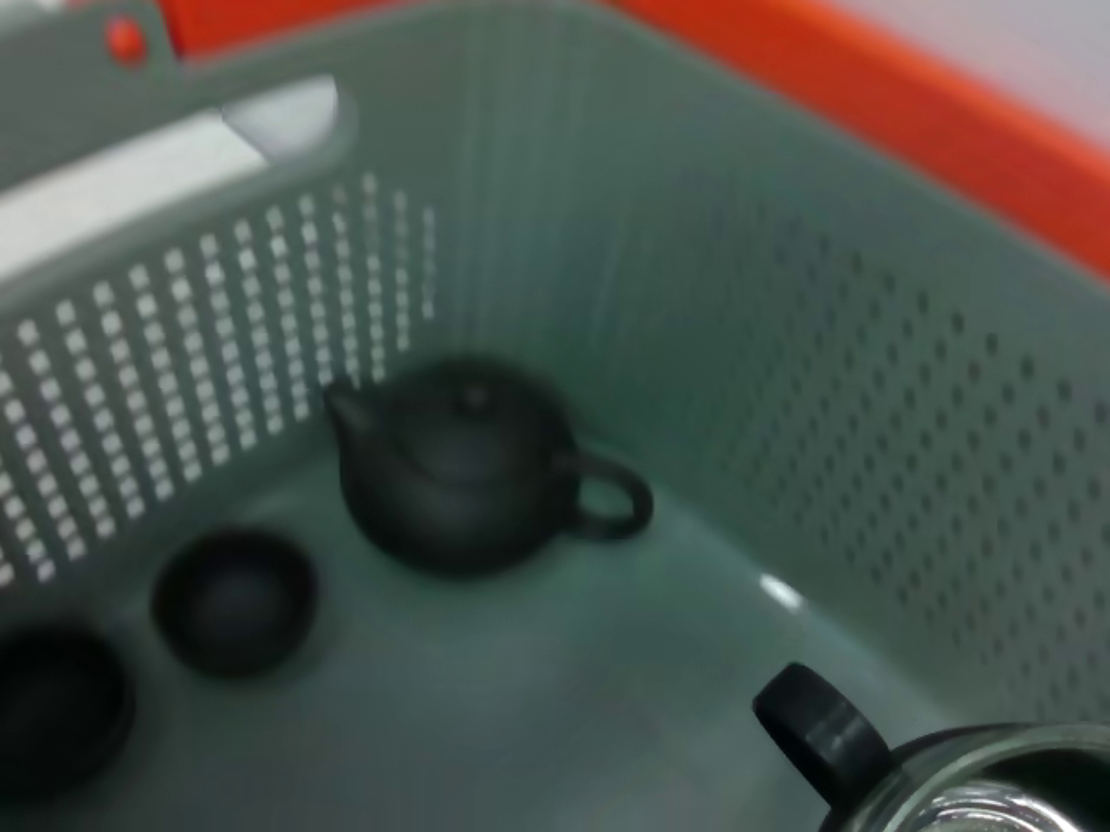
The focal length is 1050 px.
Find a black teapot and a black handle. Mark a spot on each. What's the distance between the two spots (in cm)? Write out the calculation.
Black teapot: at (463, 467), depth: about 33.9 cm
Black handle: at (595, 527), depth: about 37.1 cm
Difference across the image: about 4.9 cm
Depth difference = 37.1 - 33.9 = 3.2 cm
Distance = sqrt(difference across the image^2 + depth difference^2) = sqrt(4.9^2 + 3.2^2) = 5.9 cm
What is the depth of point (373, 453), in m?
0.338
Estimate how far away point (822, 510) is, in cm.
33.3
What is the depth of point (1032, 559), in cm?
28.9
